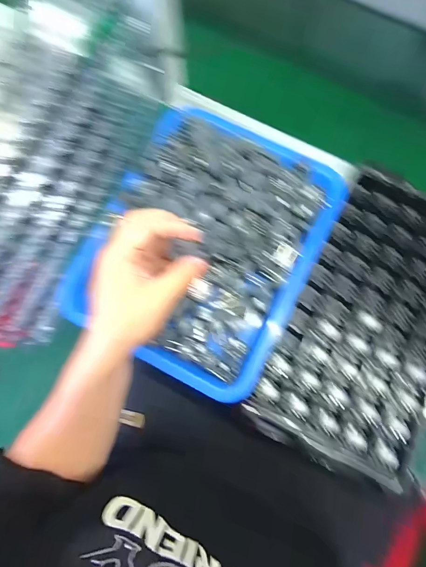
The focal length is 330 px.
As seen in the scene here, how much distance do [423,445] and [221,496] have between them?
255 millimetres

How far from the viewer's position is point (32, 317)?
0.39 metres

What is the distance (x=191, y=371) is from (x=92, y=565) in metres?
0.19

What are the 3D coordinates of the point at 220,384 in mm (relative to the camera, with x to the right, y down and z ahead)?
(8, 119, 387)

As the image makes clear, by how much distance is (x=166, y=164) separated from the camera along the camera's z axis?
16.23 inches

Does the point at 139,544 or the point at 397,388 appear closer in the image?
the point at 139,544

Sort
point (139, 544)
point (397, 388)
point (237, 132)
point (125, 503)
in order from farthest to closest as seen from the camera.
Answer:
point (237, 132)
point (397, 388)
point (125, 503)
point (139, 544)

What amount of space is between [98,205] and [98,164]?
49 mm

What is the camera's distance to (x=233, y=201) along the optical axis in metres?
0.40

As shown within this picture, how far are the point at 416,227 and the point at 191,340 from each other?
1.073ft

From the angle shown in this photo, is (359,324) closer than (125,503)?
No

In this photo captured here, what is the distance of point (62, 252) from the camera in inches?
15.48

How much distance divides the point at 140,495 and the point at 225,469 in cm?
11.2

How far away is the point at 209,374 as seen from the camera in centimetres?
39.4

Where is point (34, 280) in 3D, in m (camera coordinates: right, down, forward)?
(-0.202, -0.003, 0.374)

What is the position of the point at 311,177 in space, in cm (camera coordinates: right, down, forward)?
(12.8, -13.8, 43.2)

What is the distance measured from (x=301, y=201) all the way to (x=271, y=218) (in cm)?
5.0

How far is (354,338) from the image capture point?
0.40m

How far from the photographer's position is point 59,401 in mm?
331

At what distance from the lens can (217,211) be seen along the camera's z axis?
0.40 m

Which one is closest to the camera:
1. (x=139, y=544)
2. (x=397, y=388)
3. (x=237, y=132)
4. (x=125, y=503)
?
(x=139, y=544)

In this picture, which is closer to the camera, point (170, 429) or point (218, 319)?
point (218, 319)

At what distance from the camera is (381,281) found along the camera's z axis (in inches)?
16.94
